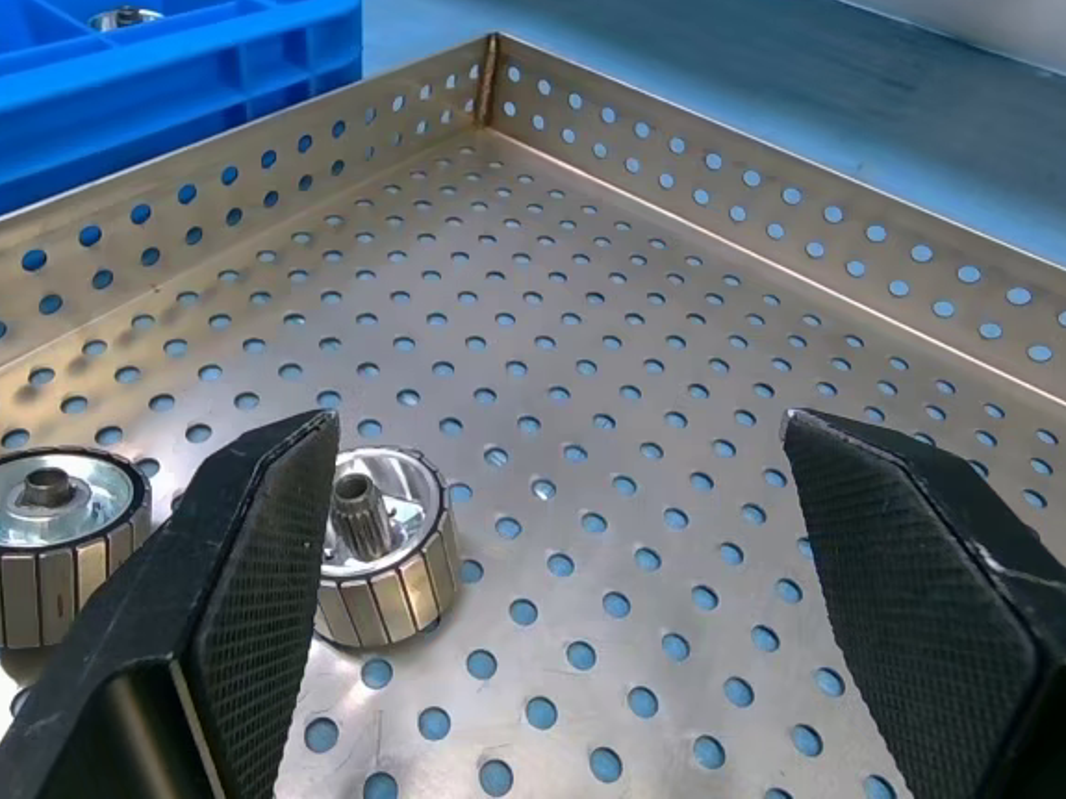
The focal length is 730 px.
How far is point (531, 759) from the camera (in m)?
0.136
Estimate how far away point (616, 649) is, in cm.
15.3
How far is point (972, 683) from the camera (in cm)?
6.3
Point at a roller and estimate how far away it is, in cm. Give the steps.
Pixel: (379, 540)
Edges: (385, 645), (399, 449)
Apparent size = sqrt((399 - 385)^2 + (645 - 449)^2) = 196 px
Physical size ≈ 3.8 cm
Depth = focal length * physical size / apparent size = 730 * 3.8 / 196 = 14.2 cm
